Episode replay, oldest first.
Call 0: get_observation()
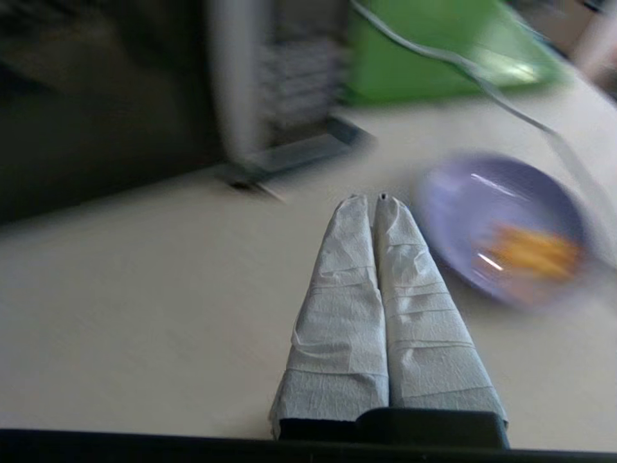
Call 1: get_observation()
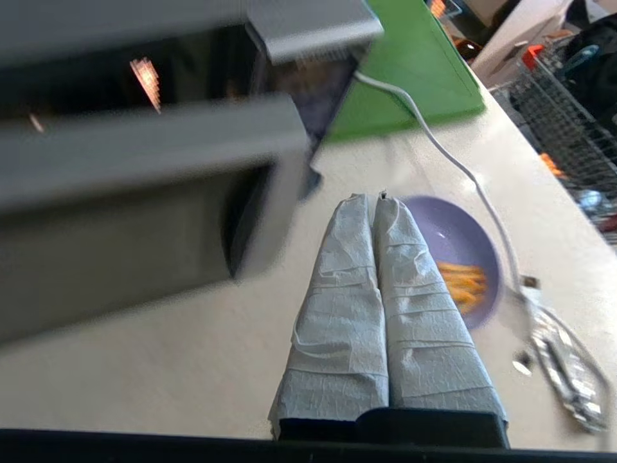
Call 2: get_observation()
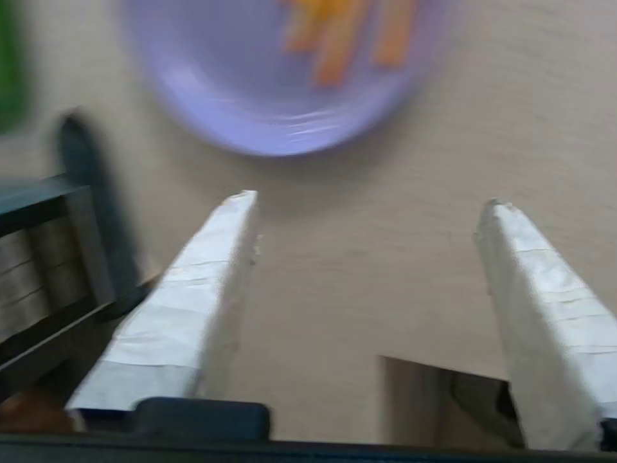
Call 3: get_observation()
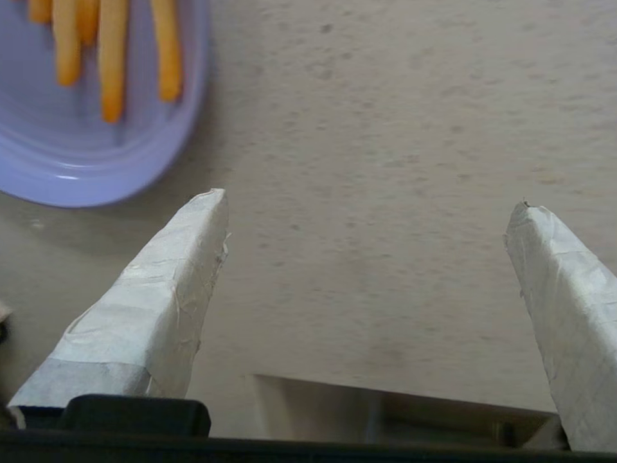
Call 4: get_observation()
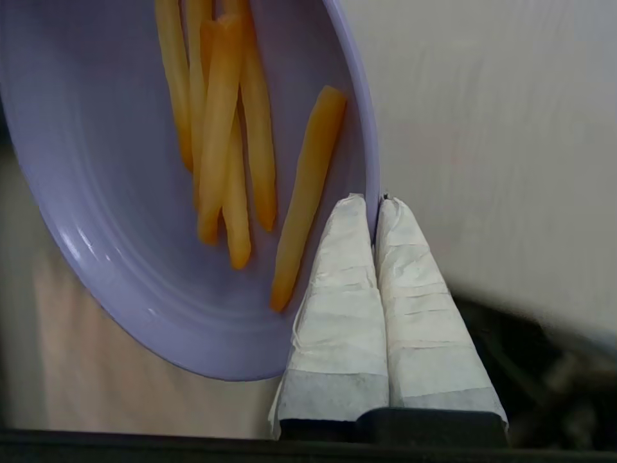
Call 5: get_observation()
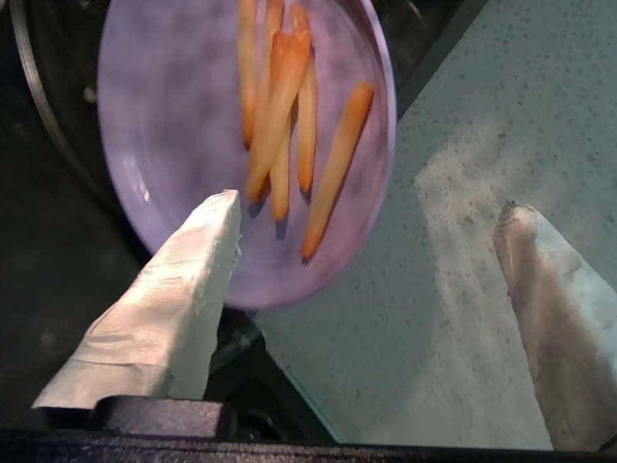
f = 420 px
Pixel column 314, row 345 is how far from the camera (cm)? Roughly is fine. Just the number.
33
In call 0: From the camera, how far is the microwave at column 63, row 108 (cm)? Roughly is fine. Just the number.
31
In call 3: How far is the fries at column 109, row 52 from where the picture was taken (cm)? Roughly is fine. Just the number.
19
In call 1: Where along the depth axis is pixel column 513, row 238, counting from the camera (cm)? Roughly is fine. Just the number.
62
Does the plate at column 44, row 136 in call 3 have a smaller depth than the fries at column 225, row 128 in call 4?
No.
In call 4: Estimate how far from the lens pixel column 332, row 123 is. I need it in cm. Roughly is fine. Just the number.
14
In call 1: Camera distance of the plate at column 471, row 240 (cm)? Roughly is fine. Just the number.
59
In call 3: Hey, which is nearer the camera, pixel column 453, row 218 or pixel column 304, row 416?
pixel column 453, row 218
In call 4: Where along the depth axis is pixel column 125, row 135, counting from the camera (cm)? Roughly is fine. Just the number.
21
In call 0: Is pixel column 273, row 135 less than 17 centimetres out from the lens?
No.
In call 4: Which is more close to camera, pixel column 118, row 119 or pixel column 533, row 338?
pixel column 118, row 119
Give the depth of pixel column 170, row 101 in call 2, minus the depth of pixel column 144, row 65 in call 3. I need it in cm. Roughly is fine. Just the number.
8
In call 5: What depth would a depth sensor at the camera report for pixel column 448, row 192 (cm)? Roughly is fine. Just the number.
25
